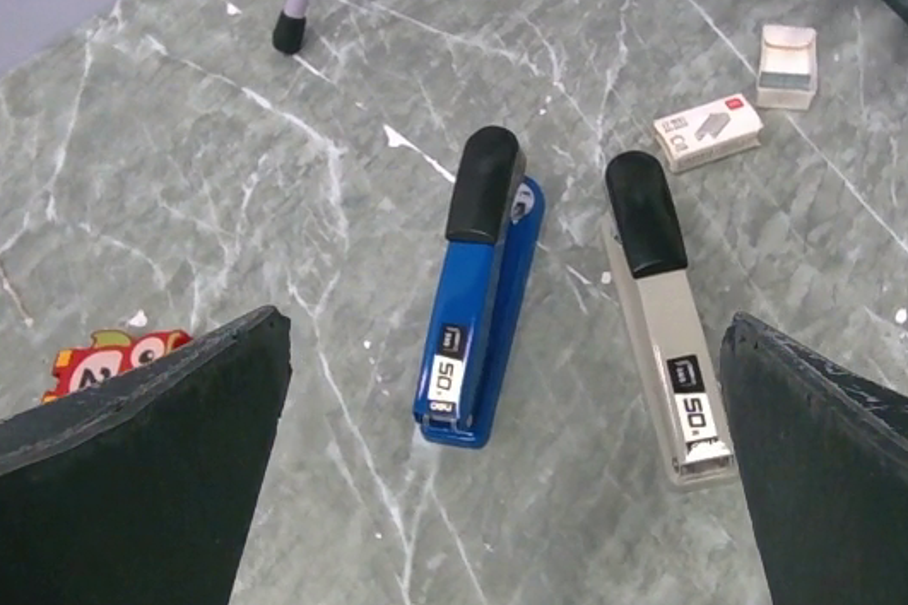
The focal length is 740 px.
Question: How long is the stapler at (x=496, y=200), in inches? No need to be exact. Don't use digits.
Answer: Six inches

